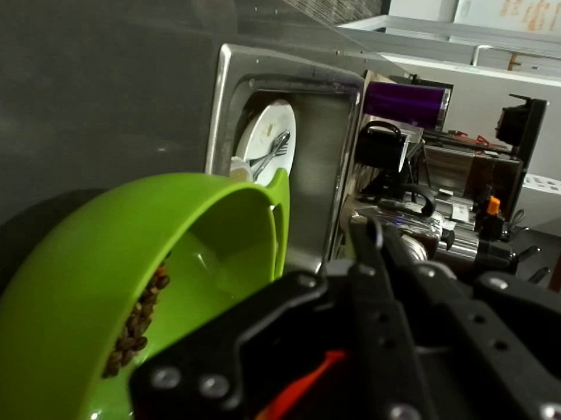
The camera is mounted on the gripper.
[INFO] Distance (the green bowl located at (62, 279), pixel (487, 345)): 13.1 centimetres
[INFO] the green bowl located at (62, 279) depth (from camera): 14.7 centimetres
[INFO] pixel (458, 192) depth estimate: 145.8 centimetres
